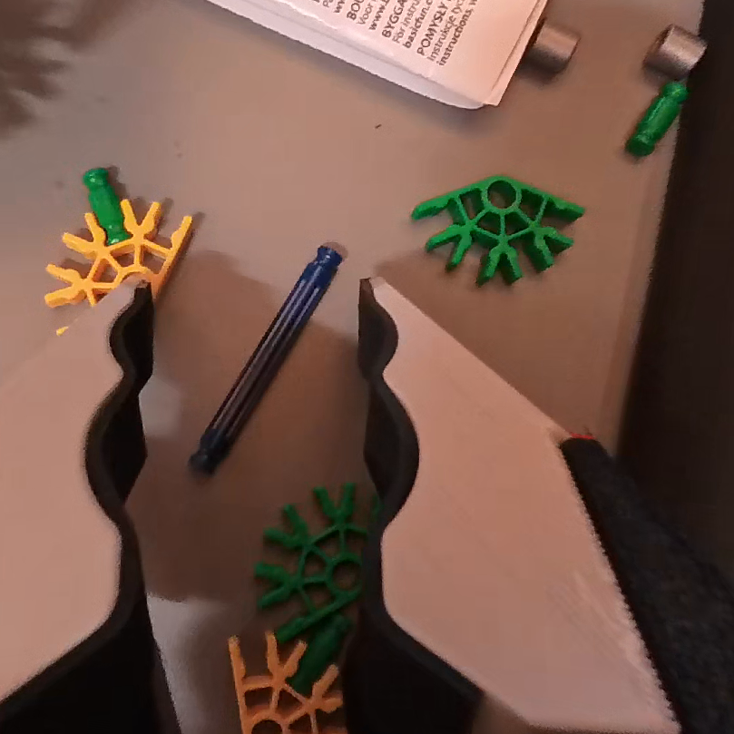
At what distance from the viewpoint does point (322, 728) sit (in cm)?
15.1

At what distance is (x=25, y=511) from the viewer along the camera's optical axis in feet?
0.255

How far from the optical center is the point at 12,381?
98mm

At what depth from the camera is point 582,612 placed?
0.075 metres

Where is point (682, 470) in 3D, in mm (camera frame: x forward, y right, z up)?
(159, 62, -21)

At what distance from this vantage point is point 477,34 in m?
0.165

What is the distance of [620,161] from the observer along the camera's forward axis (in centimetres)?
18.0

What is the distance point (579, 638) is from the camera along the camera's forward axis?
72 mm

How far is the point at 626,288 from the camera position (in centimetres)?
17.7

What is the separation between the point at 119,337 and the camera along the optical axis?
0.111 metres

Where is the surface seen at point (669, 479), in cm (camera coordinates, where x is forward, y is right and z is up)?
(16.0, 6.0, -2.3)

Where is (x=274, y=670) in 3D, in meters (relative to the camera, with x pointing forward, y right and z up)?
(0.146, -0.020, -0.061)
